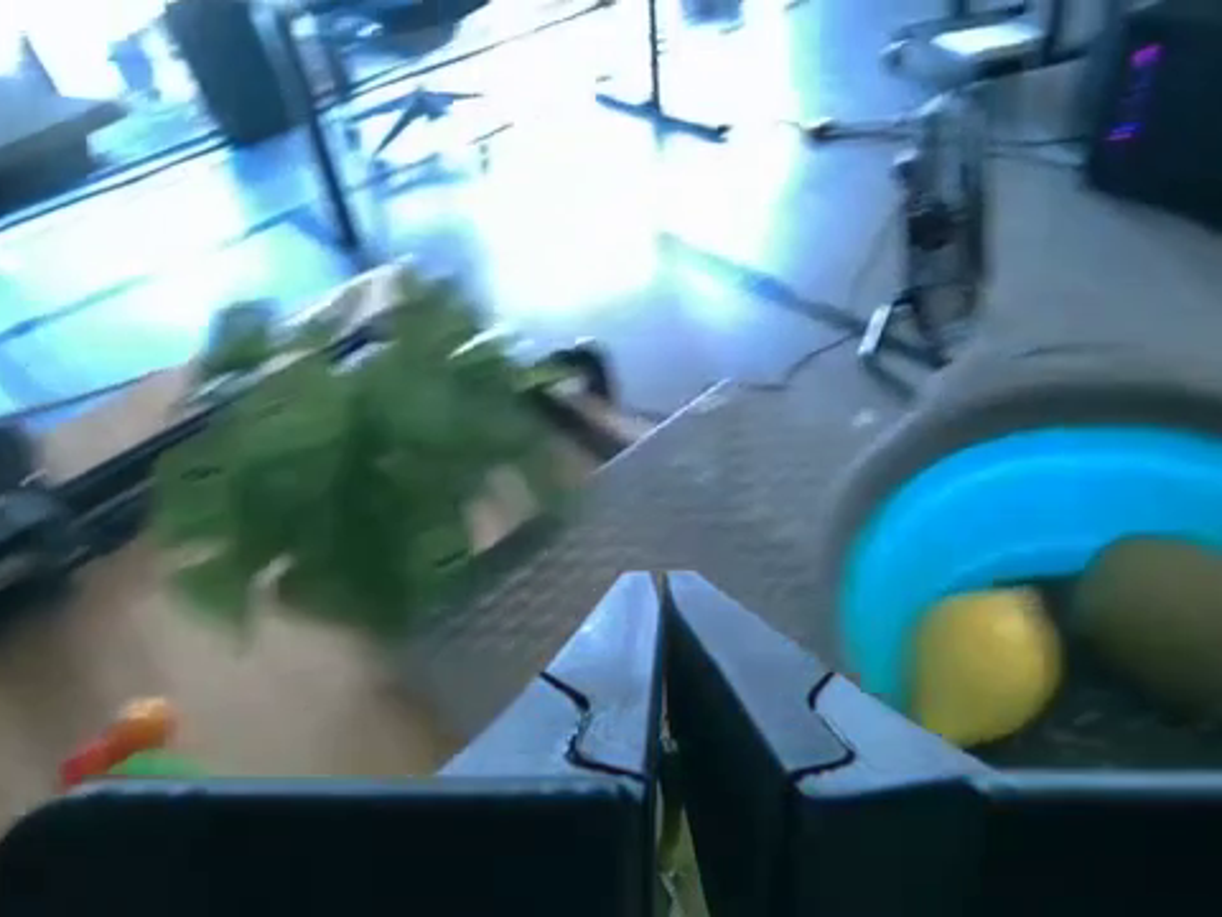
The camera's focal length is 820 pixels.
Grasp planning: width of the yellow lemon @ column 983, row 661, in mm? 46 millimeters.
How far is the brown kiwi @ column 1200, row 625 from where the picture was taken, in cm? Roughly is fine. 25 centimeters.
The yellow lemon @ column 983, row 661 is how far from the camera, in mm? 250 millimeters.
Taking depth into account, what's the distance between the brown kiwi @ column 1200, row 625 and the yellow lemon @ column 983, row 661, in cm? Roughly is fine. 7 centimeters.
